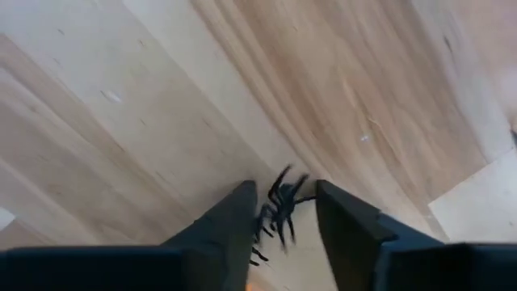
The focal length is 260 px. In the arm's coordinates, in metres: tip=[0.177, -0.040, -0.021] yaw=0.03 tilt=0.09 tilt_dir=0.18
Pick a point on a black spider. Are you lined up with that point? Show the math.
Black spider: at (279, 212)
Spot straight below the gripper: (289, 190)
Error right in the image: about -0.004 m
Error up in the image: about -0.009 m
Image right, in the arm's axes = (cos(yaw), sin(yaw)) = (cos(0.03), sin(0.03)) = (1.000, 0.030)
Image up, in the arm's axes = (-sin(yaw), cos(yaw)) = (-0.030, 1.000)
Move = error right * image right + error up * image up = -0.004 * (1.000, 0.030) + (-0.009) * (-0.030, 1.000) = (-0.004, -0.009) m
Goal = tip + move = (0.177, -0.040) + (-0.004, -0.009) = (0.173, -0.049) m
Length of the move = sqrt((-0.004)^2 + (-0.009)^2) = 0.010 m
Lined up (within 0.02 m)? 0.010 < 0.02, so yes
